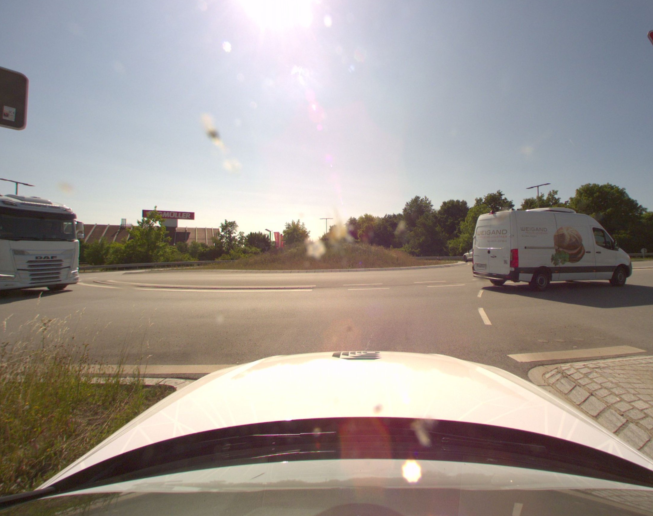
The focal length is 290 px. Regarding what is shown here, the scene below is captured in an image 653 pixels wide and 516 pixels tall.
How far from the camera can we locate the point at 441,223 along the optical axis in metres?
65.4

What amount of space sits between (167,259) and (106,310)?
46.9 m

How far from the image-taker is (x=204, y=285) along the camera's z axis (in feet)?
42.8

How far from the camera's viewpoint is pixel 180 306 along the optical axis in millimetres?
8149

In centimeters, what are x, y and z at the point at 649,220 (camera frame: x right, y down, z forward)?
(5568, -634, 4476)

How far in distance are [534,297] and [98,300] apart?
518 inches

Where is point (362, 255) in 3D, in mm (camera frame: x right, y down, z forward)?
(3172, -259, 24555)

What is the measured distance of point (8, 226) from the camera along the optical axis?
496 inches

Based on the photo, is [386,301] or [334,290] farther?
[334,290]

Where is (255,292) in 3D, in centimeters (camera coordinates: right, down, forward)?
(-236, 113, 1018)

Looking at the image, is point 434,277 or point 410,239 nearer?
point 434,277

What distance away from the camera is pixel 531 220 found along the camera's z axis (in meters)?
8.70

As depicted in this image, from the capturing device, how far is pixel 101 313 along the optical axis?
7.67 metres

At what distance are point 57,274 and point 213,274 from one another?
7.84 metres

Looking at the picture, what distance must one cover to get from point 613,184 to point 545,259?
202 feet

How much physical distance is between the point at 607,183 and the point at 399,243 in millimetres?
40615

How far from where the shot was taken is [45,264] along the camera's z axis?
485 inches

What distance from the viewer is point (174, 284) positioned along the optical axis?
1406 cm

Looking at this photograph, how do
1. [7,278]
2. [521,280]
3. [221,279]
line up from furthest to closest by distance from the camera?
1. [221,279]
2. [7,278]
3. [521,280]

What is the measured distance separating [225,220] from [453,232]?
4963 cm

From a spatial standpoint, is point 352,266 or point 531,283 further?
point 352,266

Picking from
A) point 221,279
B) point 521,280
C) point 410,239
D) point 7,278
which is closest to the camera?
point 521,280

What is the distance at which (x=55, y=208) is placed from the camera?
1282 centimetres
